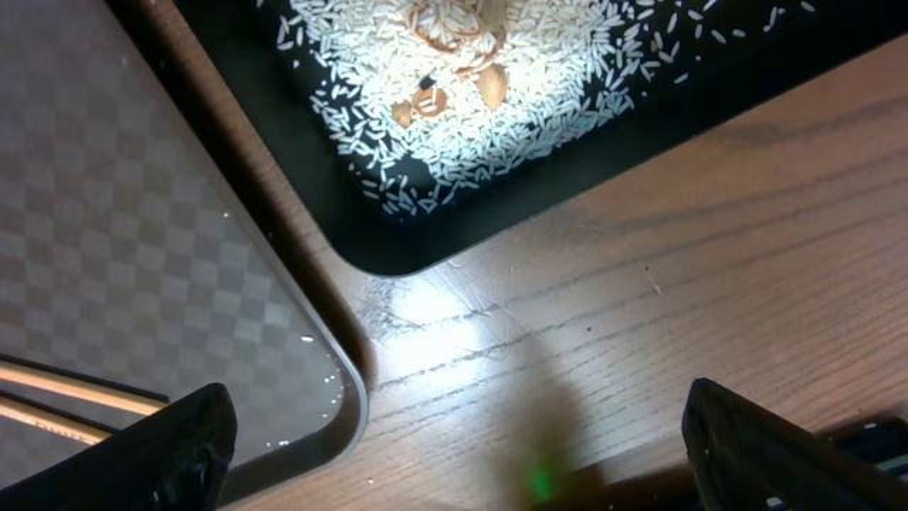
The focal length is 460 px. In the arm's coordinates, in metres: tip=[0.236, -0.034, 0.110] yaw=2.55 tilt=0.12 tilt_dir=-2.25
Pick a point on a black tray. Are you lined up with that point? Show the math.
Black tray: at (820, 37)
Where the gripper would land: (448, 246)
Gap right in the image: about 0.140 m
Gap up in the image: about 0.088 m
Image right, in the arm's axes = (cos(yaw), sin(yaw)) = (cos(2.55), sin(2.55)) = (-0.830, 0.558)
Image up, in the arm's axes = (-sin(yaw), cos(yaw)) = (-0.558, -0.830)
Move = gap right * image right + gap up * image up = 0.140 * (-0.830, 0.558) + 0.088 * (-0.558, -0.830) = (-0.165, 0.005) m
New position = tip + move = (0.236, -0.034) + (-0.165, 0.005) = (0.071, -0.029) m
Distance to move = sqrt((-0.165)^2 + 0.005^2) = 0.165 m
Lined up (within 0.02 m)? 0.165 >= 0.02, so no
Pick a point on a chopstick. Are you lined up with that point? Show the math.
Chopstick: at (23, 375)
Where the gripper would land: (448, 246)
Gap right in the image: about -0.219 m
Gap up in the image: about -0.071 m
Image right, in the arm's axes = (cos(yaw), sin(yaw)) = (cos(2.55), sin(2.55)) = (-0.830, 0.558)
Image up, in the arm's axes = (-sin(yaw), cos(yaw)) = (-0.558, -0.830)
Move = gap right * image right + gap up * image up = -0.219 * (-0.830, 0.558) + (-0.071) * (-0.558, -0.830) = (0.221, -0.063) m
New position = tip + move = (0.236, -0.034) + (0.221, -0.063) = (0.457, -0.097) m
Distance to move = sqrt(0.221^2 + (-0.063)^2) = 0.230 m
Lined up (within 0.02 m)? 0.230 >= 0.02, so no
